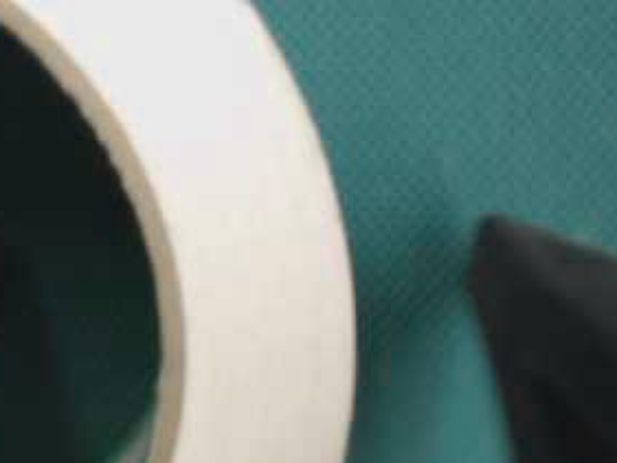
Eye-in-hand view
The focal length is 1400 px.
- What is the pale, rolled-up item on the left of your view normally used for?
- It is normally used for sticking, sealing or holding things together.
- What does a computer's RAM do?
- It temporarily holds the data and programs that the computer is currently using.
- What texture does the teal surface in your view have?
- It has a fine, woven-looking texture of small repeated dots or bumps.
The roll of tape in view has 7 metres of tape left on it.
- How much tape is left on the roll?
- 7 metres
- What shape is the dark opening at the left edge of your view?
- It has a rounded edge, like part of a circle or oval.
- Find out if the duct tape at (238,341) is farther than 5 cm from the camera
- Yes
